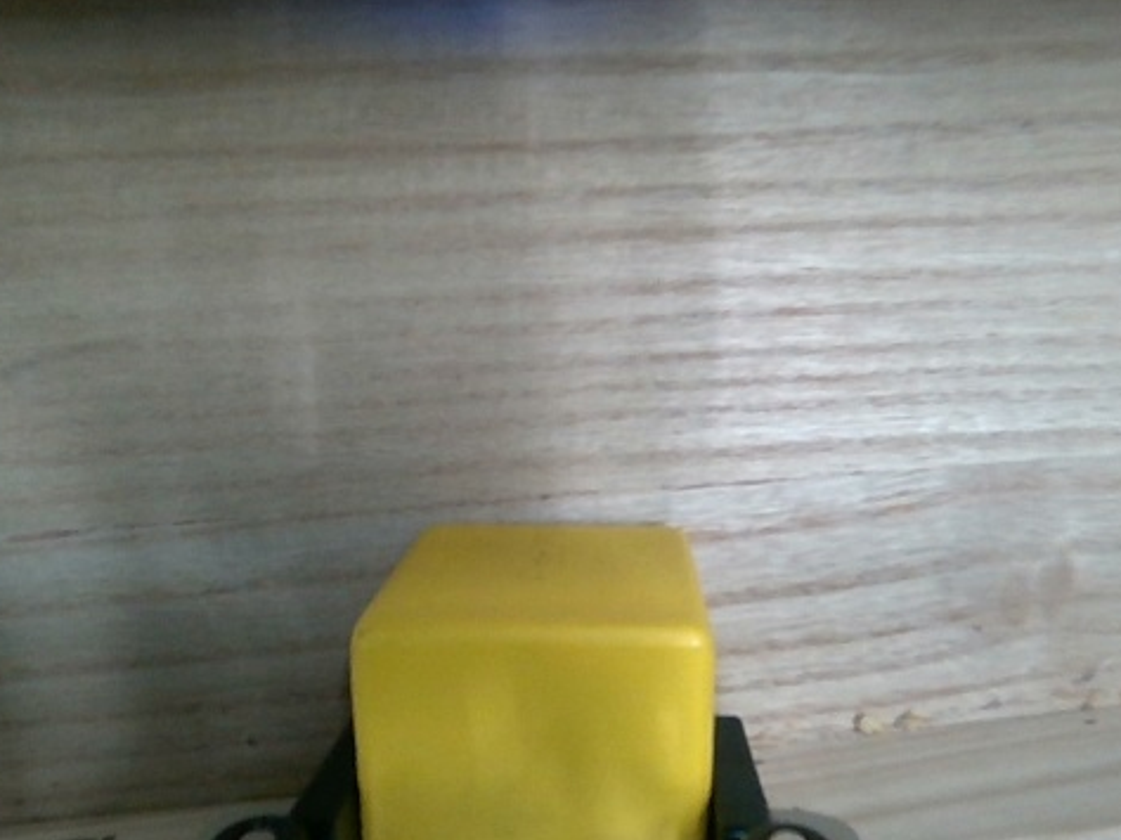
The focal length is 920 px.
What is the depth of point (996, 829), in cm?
15.5
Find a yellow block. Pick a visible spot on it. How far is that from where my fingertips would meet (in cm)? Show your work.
Where the fingertips would meet: pixel (553, 765), depth ≈ 16.4 cm
Yellow block: pixel (530, 663), depth ≈ 12.1 cm
Forward = object depth - fingertip depth = 12.1 - 16.4 = -4.3 cm
Right of the fingertips ≈ 0.0 cm
Down from the fingertips ≈ -2.9 cm
Total distance = √(forward² + right² + down²) = √((-4.3)² + 0.0² + (-2.9)²) = 5.2 cm
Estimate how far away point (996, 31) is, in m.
0.164
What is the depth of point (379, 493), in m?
0.167
